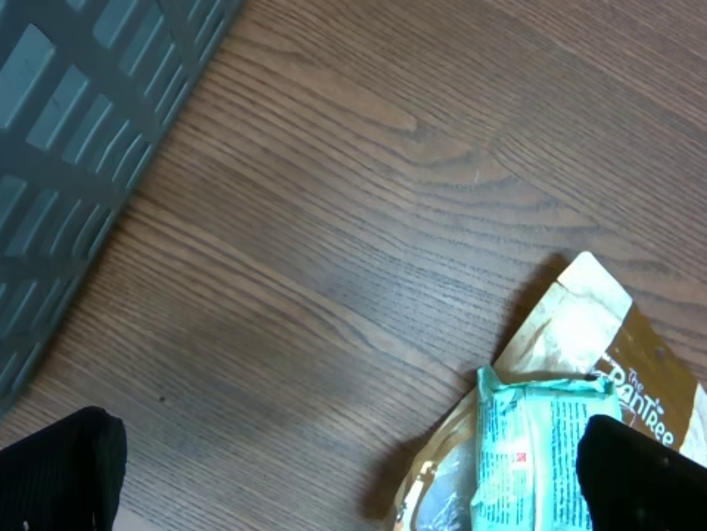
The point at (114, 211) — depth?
25.0 cm

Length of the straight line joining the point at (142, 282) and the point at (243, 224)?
6.7 cm

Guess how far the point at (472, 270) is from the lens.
29.5 cm

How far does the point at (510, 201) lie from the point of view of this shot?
29.8 cm

